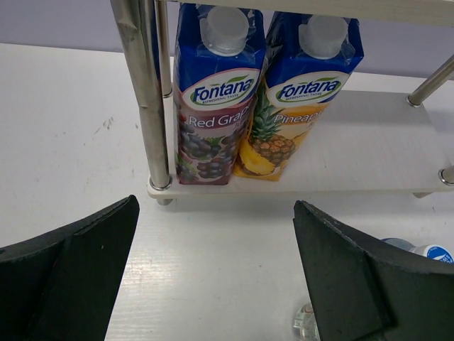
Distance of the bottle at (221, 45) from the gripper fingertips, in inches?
4.5 inches.
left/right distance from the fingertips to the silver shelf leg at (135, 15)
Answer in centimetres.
Left 4.7 centimetres.
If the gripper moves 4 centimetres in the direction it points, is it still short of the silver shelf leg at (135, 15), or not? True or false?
True.
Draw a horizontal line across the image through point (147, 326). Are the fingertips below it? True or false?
False.
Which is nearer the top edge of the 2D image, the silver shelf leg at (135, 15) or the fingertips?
The silver shelf leg at (135, 15).
